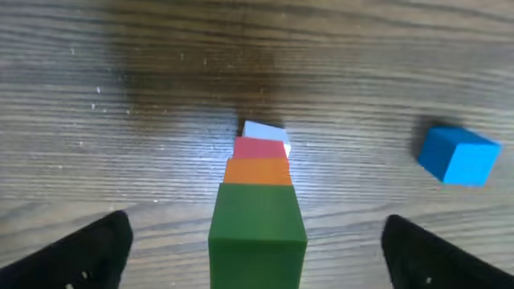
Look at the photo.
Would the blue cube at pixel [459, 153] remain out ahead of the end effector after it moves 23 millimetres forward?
yes
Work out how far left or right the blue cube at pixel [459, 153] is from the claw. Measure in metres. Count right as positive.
+0.113
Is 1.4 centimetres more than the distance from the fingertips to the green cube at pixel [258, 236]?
no
